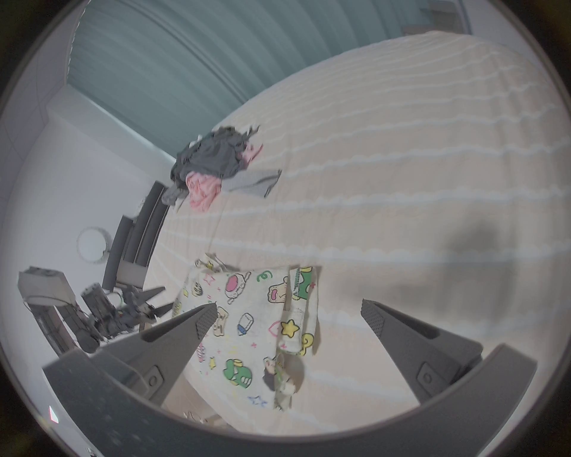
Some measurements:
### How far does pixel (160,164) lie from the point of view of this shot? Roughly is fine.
178cm

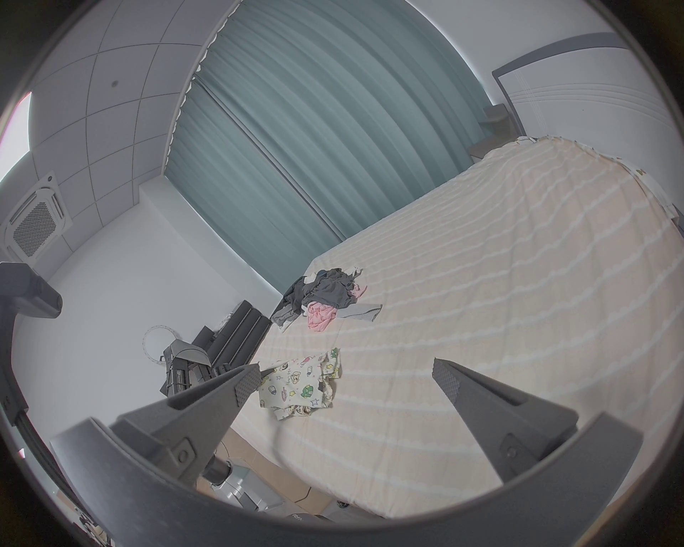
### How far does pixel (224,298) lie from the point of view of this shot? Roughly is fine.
235cm

